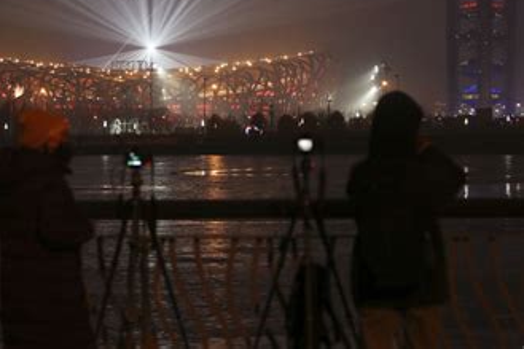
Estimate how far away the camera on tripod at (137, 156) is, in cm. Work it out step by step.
Opposite edges: (125, 158), (153, 158)
Actual size ~ 15.8 cm
Size in pixels = 153 - 125 = 28 px
Focal length ~ 1160 px
Depth = focal length * actual size / size in pixels = 1160 * 15.8 / 28 = 654.6 cm
